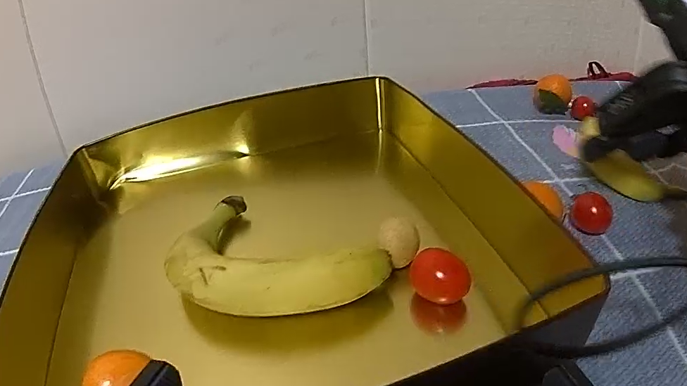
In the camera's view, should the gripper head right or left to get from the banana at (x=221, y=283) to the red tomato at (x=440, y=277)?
right
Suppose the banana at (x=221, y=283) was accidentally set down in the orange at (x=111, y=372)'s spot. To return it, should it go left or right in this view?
right
